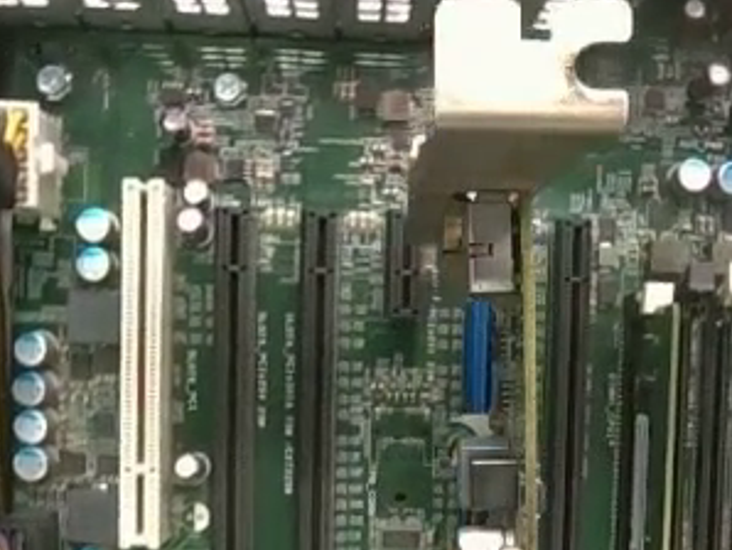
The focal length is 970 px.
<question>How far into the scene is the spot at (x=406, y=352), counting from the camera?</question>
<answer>It's about 0.24 m away.</answer>
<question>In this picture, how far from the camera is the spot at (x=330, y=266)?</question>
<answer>0.23 m, roughly.</answer>
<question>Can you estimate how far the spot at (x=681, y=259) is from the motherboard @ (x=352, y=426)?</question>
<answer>Best guess: 0.09 m.</answer>
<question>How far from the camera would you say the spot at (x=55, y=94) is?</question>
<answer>Roughly 0.24 m from the viewpoint.</answer>
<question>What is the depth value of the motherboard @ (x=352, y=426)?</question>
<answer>The motherboard @ (x=352, y=426) sits about 0.24 m away.</answer>
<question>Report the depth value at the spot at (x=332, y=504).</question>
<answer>0.24 m from the camera.</answer>
